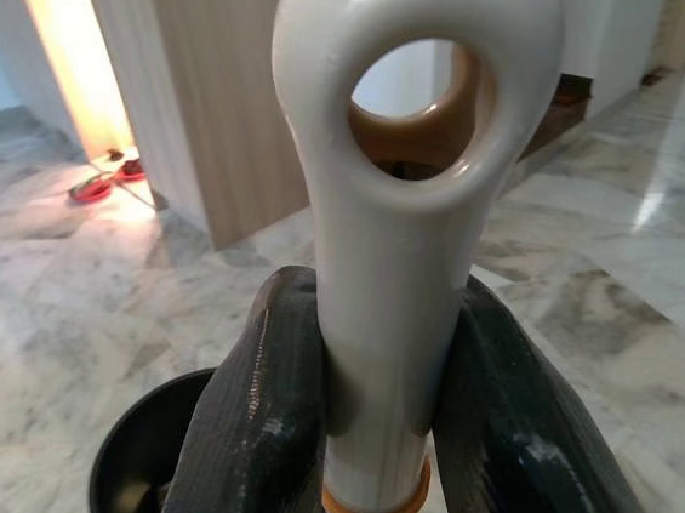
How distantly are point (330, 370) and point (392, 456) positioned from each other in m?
0.024

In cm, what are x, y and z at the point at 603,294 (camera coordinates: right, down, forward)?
(64.7, 9.3, 122.8)

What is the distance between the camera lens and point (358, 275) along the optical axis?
64 mm

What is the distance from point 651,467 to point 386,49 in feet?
3.456

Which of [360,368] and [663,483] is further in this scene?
[663,483]

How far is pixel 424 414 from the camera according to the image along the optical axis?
0.083 metres

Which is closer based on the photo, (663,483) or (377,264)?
(377,264)

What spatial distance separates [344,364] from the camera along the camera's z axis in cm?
7.3

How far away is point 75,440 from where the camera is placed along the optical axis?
990mm

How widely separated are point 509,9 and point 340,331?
0.166 ft

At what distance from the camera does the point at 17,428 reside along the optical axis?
1024mm

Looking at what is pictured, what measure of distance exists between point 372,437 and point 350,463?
0.011m

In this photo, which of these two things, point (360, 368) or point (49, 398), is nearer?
point (360, 368)

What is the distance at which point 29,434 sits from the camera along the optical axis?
1.008 metres

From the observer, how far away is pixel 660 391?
0.983m

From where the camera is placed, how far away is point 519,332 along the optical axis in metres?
0.075

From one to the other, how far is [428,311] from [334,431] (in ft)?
0.104

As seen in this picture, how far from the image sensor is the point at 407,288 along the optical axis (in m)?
0.063

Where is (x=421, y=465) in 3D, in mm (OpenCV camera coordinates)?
(16, 42, 99)

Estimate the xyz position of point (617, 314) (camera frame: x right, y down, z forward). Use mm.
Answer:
(649, 137, 1168)
